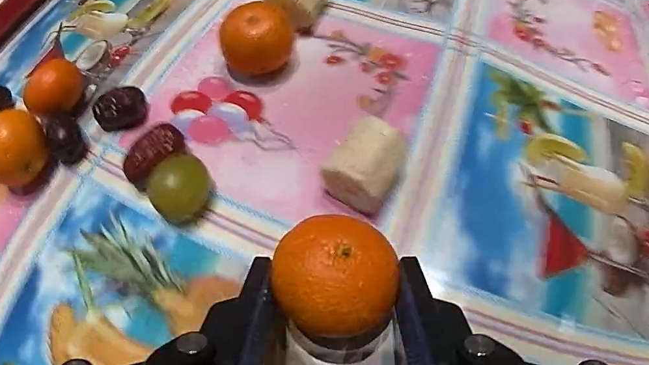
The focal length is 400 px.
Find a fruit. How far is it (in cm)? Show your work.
Position in the image: (335, 267)
Endpoints: (271, 276), (398, 276)
Span in the image = 398 - 271 = 127 px
True span ≈ 3.5 cm
Distance = focal length · true span / span in the image = 400 · 3.5 / 127 = 11.0 cm
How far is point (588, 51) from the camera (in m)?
0.220
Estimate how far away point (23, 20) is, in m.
0.222
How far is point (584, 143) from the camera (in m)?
0.178
